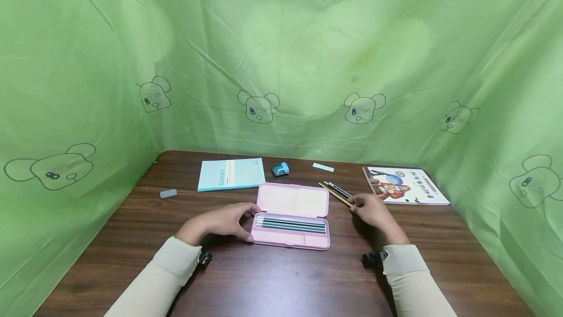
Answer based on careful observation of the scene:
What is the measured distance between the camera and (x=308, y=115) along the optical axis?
2.064 ft

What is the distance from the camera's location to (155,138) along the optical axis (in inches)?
26.10

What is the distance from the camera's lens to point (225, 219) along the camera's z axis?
44.9 cm

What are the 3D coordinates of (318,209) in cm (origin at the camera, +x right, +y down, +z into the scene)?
(9.8, 16.0, 57.1)

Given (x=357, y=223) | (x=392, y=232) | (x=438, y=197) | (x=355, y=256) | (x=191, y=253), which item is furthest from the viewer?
(x=438, y=197)

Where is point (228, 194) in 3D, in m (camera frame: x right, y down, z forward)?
(-0.167, 0.124, 0.626)

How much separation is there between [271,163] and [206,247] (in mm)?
359

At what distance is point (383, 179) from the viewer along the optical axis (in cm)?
71.2

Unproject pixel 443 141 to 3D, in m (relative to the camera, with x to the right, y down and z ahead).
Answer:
(0.563, -0.066, 0.719)

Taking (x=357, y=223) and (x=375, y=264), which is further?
(x=357, y=223)

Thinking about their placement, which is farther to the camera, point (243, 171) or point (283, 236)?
point (243, 171)

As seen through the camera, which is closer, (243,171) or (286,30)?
(286,30)

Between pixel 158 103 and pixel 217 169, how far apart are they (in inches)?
11.24

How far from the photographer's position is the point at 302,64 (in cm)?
52.1

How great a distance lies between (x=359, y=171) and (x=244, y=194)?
0.43 m

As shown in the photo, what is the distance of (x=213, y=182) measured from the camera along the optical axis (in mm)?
650

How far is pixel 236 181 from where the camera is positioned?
0.66 metres

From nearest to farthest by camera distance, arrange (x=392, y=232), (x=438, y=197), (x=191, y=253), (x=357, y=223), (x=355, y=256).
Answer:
(x=191, y=253)
(x=392, y=232)
(x=355, y=256)
(x=357, y=223)
(x=438, y=197)

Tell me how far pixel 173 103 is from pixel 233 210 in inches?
16.66

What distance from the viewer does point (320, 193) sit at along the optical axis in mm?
587

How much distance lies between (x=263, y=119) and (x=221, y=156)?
0.25 metres

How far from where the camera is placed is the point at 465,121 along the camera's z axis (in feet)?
2.12

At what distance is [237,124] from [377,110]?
442 mm
